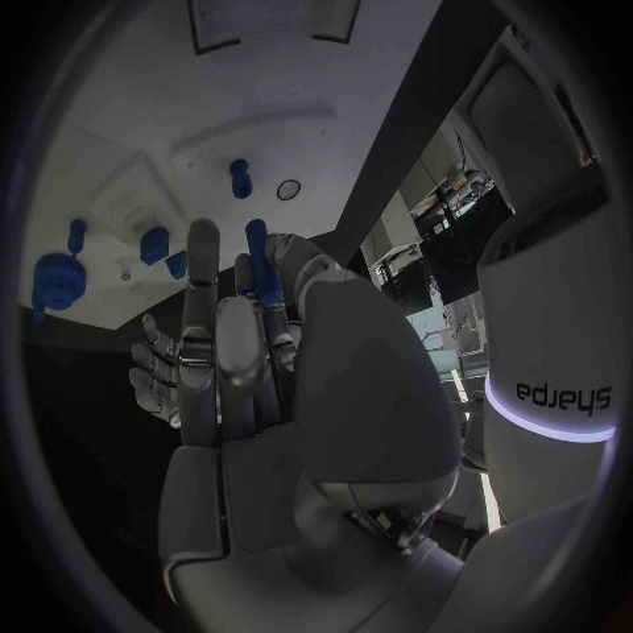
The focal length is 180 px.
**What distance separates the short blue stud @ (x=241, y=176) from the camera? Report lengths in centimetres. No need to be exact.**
10

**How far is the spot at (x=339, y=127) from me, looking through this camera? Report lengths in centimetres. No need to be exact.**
11

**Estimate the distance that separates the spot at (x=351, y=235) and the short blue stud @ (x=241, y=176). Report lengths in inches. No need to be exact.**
10

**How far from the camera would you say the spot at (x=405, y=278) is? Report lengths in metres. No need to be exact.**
1.47

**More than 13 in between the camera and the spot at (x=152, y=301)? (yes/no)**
No.

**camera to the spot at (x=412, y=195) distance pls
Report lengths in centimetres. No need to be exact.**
85

